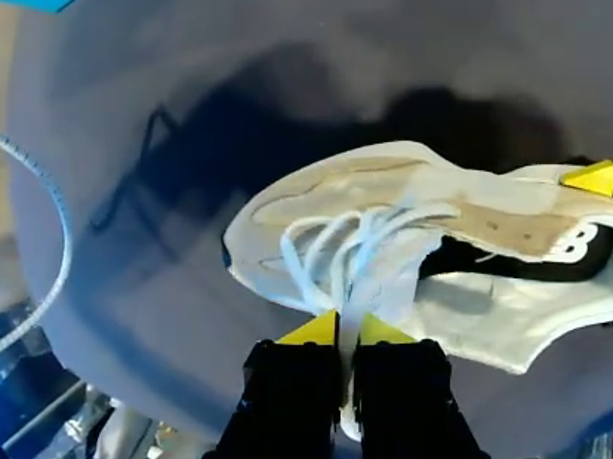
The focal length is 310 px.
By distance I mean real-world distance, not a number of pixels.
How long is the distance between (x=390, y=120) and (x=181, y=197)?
0.189 meters

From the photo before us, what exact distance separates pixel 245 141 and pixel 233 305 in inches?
5.87

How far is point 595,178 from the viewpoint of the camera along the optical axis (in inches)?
4.85

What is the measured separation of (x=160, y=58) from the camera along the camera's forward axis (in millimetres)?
237

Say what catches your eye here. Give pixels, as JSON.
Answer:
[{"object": "laces", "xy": [344, 242]}]

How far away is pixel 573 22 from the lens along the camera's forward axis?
0.440 feet

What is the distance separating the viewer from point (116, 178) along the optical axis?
287 mm

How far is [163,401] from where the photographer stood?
386mm

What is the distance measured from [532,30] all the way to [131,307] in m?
0.488

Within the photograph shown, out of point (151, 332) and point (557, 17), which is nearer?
point (557, 17)

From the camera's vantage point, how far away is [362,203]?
0.158m

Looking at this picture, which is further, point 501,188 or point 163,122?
point 163,122

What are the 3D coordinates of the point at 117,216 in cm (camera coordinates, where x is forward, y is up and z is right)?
(30.0, 0.7, -20.9)

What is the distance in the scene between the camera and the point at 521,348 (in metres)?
0.122

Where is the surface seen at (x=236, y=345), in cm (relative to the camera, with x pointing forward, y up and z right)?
(30.0, -11.9, -7.3)

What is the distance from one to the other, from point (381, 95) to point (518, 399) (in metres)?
0.328

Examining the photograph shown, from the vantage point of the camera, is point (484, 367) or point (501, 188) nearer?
point (501, 188)

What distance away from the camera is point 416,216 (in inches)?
4.98
